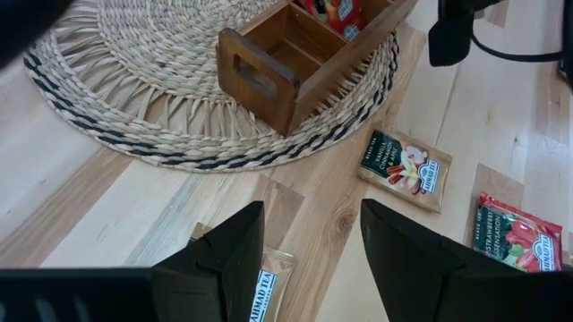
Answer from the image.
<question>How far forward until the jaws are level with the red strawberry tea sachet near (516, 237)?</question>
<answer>108mm</answer>
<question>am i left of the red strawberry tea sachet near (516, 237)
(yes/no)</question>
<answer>yes</answer>
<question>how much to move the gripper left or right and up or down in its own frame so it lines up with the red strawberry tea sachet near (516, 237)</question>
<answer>right 179mm, down 84mm</answer>
